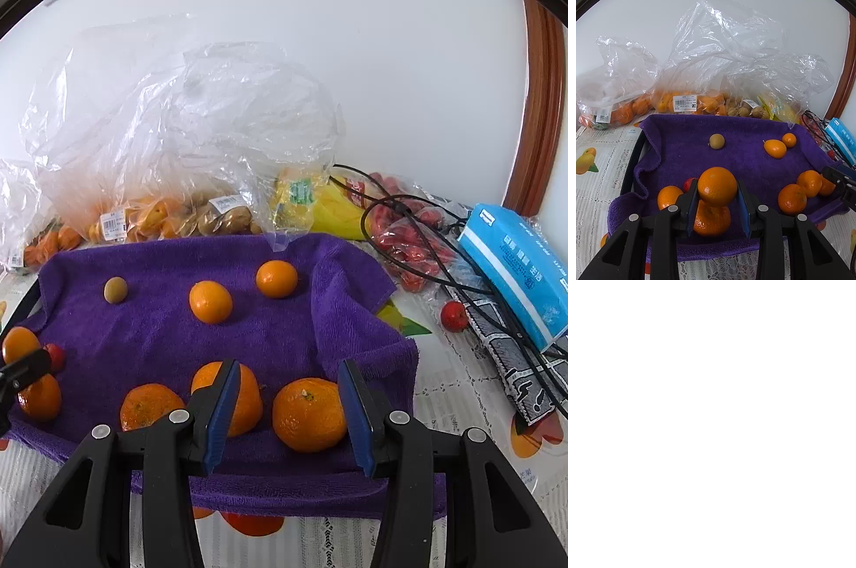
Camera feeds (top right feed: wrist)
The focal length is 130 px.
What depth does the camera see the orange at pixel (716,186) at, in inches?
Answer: 3.6
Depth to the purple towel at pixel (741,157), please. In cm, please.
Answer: 21.2
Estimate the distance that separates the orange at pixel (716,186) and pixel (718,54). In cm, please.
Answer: 13.0
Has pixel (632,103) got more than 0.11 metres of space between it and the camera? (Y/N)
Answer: Y
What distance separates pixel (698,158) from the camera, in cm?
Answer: 19.7
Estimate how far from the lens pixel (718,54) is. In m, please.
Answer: 0.121
